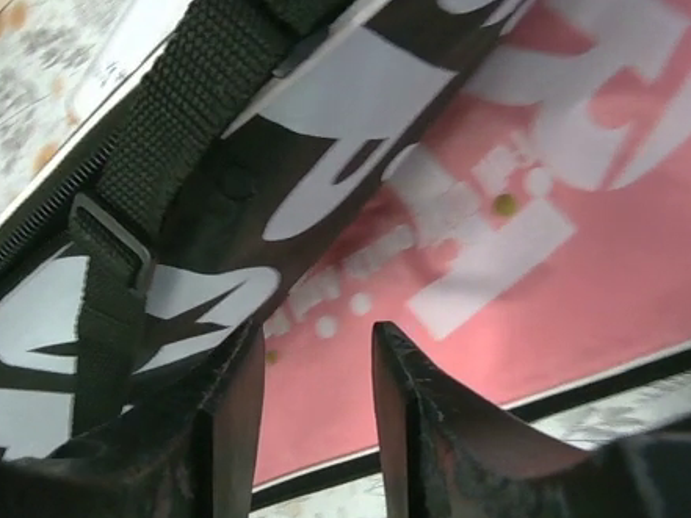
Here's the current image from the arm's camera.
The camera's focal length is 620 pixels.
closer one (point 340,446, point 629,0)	point 629,0
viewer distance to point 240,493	10.9 cm
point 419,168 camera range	32.0 cm
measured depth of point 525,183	28.3 cm
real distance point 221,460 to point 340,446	25.2 cm
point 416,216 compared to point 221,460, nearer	point 221,460
